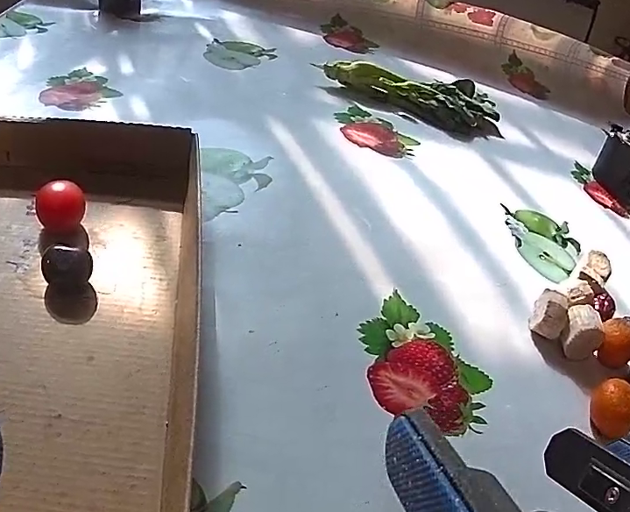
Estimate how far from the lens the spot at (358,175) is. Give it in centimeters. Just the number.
40.5
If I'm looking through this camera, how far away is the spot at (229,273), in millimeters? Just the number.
298
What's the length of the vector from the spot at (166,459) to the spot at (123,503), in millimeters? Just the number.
26
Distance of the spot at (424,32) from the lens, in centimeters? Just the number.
68.5
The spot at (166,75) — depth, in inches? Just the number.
18.7
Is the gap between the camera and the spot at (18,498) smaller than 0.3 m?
Yep
